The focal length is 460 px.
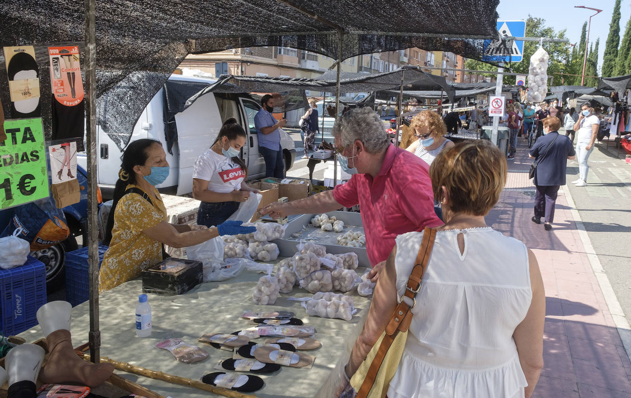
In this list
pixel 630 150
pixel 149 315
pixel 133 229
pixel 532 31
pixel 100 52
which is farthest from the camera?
pixel 532 31

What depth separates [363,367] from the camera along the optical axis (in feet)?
5.41

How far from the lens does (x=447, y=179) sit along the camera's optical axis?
5.22 ft

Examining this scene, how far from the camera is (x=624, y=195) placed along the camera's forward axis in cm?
1111

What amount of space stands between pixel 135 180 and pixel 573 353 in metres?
3.91

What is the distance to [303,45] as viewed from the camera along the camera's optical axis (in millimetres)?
4297

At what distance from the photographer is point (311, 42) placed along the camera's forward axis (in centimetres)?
428

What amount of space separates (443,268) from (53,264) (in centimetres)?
473

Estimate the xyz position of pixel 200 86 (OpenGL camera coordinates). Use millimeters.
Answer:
(-1887, 1849, -7523)

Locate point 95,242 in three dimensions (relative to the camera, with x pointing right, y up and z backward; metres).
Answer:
(-0.94, -0.19, -1.95)

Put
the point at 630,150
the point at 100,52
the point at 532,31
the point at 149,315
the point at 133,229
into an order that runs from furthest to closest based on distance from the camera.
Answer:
1. the point at 532,31
2. the point at 630,150
3. the point at 100,52
4. the point at 133,229
5. the point at 149,315

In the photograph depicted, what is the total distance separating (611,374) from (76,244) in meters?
5.36

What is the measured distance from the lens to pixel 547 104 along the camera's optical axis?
21219 mm

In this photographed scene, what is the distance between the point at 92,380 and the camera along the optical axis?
177 centimetres

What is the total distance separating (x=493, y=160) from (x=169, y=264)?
2.17 metres

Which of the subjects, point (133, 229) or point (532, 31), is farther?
point (532, 31)

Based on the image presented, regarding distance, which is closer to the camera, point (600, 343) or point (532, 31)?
point (600, 343)

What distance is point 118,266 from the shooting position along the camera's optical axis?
9.75 feet

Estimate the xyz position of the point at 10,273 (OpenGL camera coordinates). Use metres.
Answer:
(-2.45, -0.60, -3.67)

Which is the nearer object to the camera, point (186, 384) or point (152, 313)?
point (186, 384)

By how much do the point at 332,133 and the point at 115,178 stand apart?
5434mm

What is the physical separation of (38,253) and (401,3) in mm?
4231

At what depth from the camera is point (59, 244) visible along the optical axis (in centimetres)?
492
